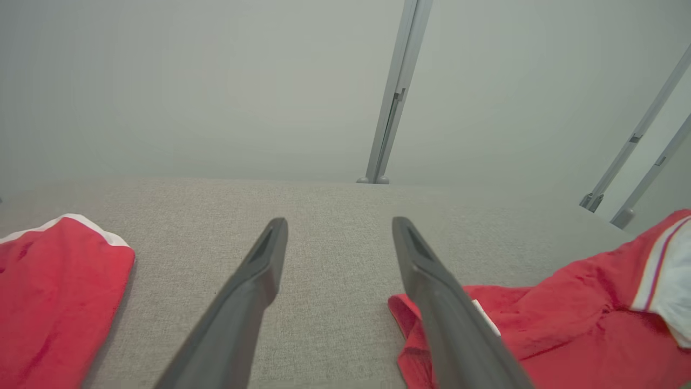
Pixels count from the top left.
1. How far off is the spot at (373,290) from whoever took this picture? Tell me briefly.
Somewhere near 25.5 centimetres.
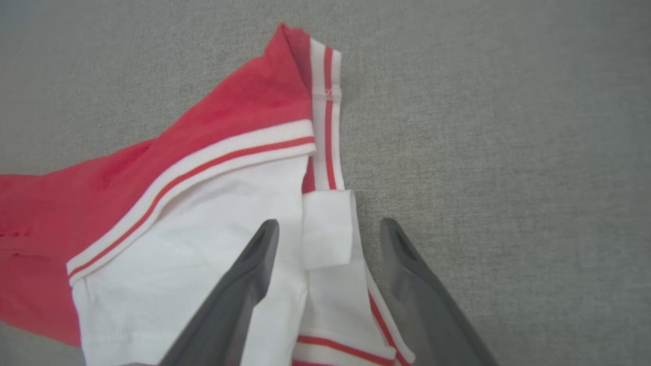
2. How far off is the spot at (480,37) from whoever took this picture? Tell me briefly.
Somewhere near 11.7 centimetres.
